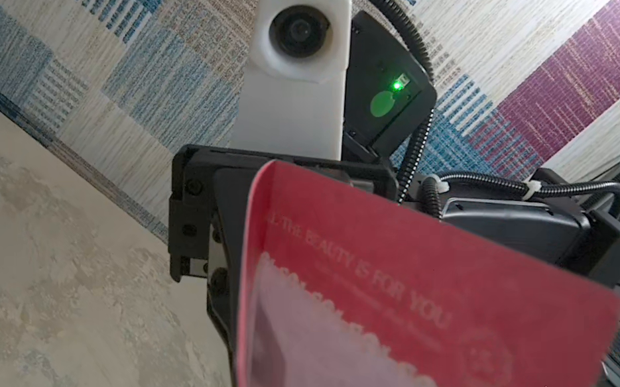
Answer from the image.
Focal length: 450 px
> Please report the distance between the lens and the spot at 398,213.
9.4 cm
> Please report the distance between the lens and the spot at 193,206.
19.2 cm
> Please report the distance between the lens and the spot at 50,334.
43.2 cm
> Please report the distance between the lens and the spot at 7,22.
61.6 cm
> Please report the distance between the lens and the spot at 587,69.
73.2 cm
